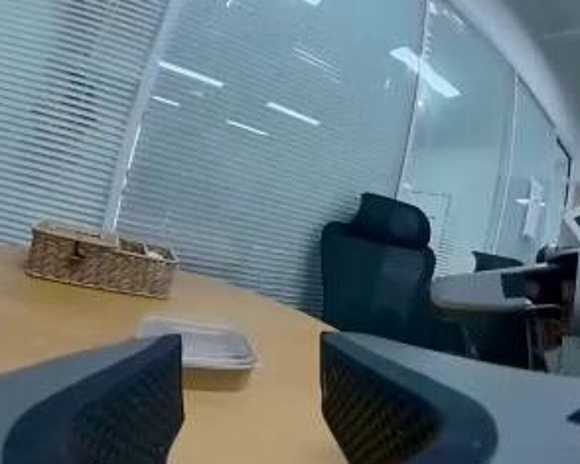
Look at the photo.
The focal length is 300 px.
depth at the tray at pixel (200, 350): 41.1 centimeters.
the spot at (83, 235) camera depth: 55.3 centimeters.
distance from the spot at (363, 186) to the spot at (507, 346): 108.1 centimeters.
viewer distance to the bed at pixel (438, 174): Bed not visible.
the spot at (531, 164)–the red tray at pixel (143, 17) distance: Red tray not found.
